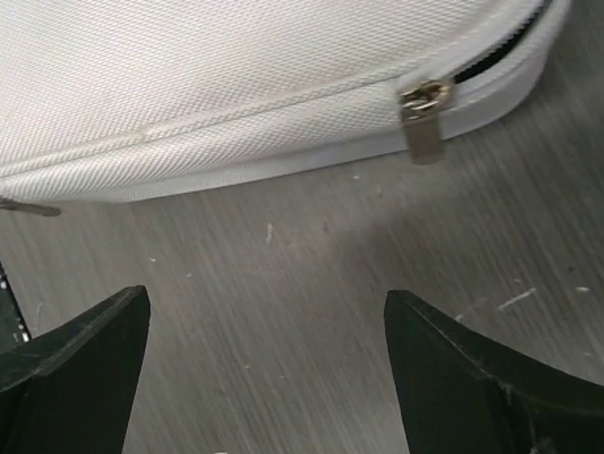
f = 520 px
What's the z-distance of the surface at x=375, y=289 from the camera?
24.1 cm
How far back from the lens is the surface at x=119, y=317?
12.1 cm
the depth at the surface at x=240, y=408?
26.8 cm
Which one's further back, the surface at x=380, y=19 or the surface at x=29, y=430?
the surface at x=380, y=19
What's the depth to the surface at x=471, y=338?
10.6 cm
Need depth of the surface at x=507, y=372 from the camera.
8.7 cm
